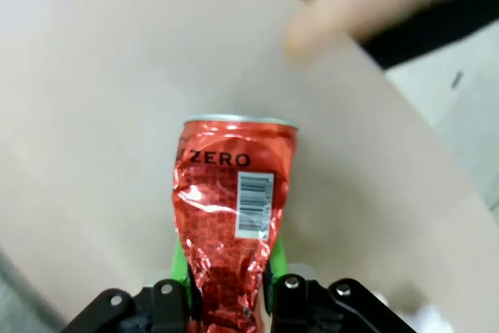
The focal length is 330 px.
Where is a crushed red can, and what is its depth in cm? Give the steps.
Location: (233, 161)
Edge pixels: (176, 226), (274, 240)
Size in pixels = sqrt((274 - 176)^2 + (240 - 226)^2) = 99 px
Real size ≈ 3.6 cm
Distance = focal length * real size / size in pixels = 330 * 3.6 / 99 = 12.0 cm
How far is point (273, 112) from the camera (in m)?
0.181
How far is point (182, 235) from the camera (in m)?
0.118
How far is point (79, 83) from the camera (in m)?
0.195
